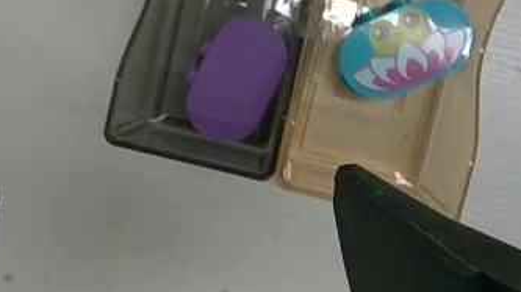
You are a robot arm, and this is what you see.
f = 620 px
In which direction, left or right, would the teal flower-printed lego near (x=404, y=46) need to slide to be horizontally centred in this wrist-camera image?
left
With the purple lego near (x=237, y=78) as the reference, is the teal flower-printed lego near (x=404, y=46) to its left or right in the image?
right
